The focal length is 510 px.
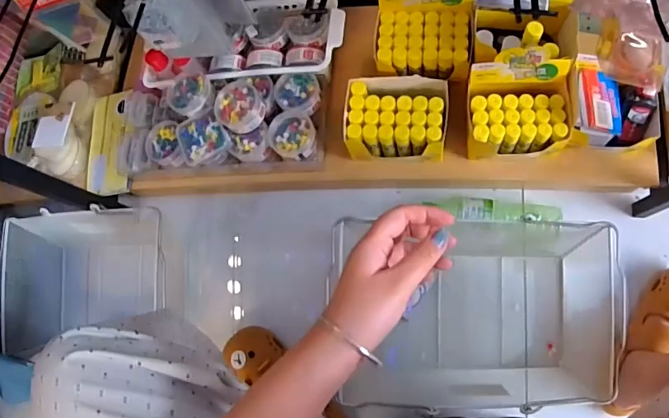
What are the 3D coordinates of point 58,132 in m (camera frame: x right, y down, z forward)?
(-0.437, -0.126, 0.701)

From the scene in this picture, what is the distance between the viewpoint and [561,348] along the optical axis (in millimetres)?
686

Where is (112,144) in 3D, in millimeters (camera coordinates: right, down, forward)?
(-360, -107, 754)

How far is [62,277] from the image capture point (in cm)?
83.9

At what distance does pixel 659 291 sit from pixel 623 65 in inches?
16.57

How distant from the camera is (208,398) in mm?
418

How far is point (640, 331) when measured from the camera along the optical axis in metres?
0.620

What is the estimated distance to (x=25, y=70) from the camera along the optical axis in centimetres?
79.5

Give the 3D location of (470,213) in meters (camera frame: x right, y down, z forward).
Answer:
(0.193, 0.005, 0.704)

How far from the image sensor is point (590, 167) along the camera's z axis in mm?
628

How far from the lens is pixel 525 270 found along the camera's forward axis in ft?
2.361

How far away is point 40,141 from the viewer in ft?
2.324

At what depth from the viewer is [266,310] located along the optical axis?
832mm
